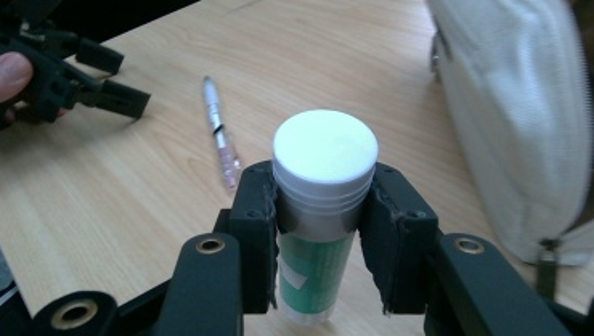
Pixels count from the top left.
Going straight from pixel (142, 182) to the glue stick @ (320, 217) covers 20cm.
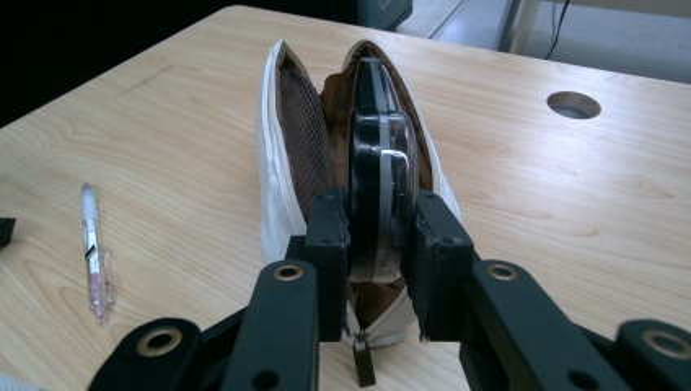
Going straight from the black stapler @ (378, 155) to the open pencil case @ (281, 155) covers 8cm.
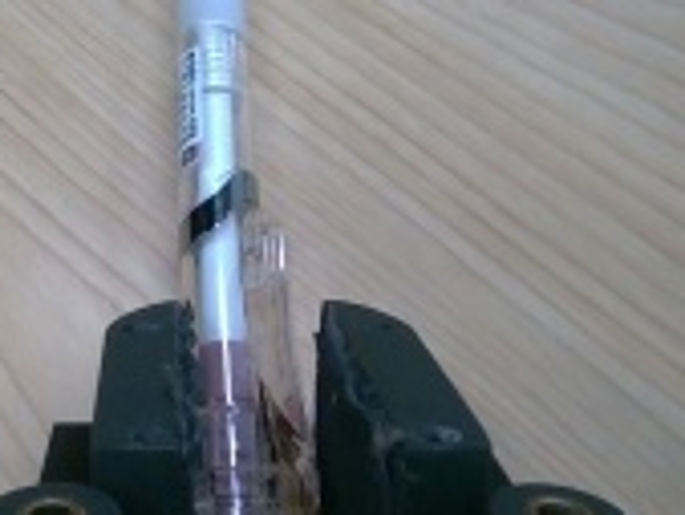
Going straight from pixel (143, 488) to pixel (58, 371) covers 5cm.
